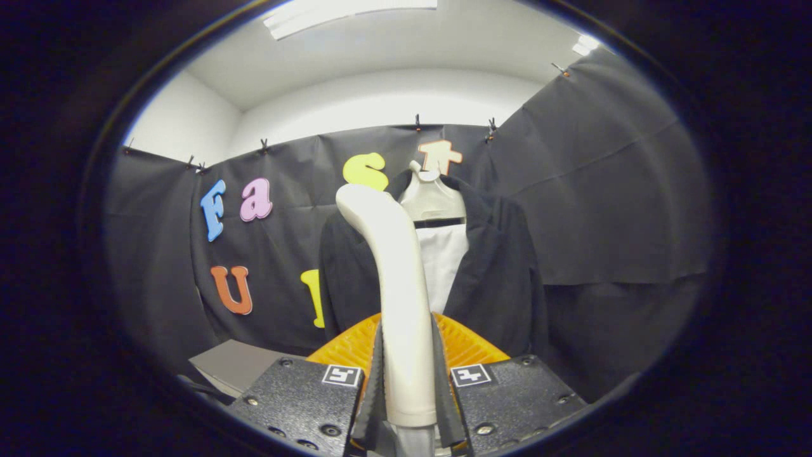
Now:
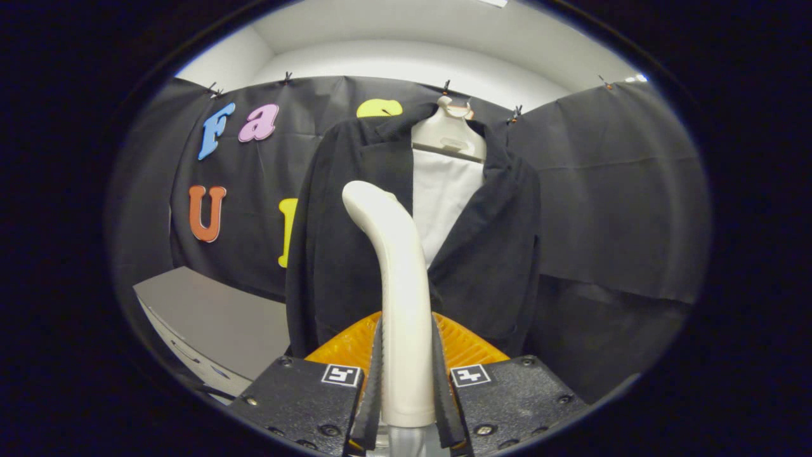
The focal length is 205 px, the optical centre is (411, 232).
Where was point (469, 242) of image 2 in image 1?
[468, 299]
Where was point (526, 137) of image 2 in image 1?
[507, 154]
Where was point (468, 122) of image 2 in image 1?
[443, 178]
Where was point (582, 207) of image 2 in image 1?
[576, 216]
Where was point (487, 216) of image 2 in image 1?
[478, 274]
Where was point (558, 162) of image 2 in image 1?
[542, 174]
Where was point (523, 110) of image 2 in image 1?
[496, 124]
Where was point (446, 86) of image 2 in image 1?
[417, 121]
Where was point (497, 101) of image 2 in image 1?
[470, 120]
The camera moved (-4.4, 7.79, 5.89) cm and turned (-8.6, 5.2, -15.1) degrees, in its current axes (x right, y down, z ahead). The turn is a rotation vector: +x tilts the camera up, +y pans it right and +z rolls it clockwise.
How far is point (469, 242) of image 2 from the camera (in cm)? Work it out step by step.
In image 1: (468, 299)
Lens distortion: too large to triangulate
Depth by eye ≈ 27.2 cm
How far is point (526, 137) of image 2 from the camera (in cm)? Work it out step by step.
In image 1: (507, 154)
Lens distortion: too large to triangulate
Depth by eye ≈ 66.9 cm
